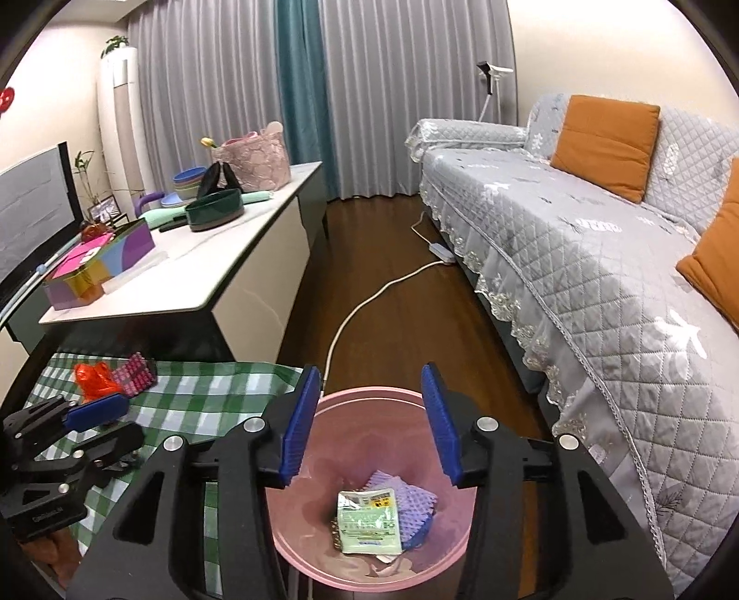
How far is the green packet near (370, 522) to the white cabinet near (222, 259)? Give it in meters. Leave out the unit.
0.473
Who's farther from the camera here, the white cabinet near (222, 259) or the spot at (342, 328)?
spot at (342, 328)
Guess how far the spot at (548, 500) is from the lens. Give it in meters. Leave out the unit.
0.053
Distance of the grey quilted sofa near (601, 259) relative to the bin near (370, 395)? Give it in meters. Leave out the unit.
0.383
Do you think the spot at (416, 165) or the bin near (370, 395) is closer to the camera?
bin near (370, 395)
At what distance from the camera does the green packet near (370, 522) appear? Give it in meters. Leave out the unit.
0.347
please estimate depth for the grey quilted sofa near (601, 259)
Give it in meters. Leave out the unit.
0.307
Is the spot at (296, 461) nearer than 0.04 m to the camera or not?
No.
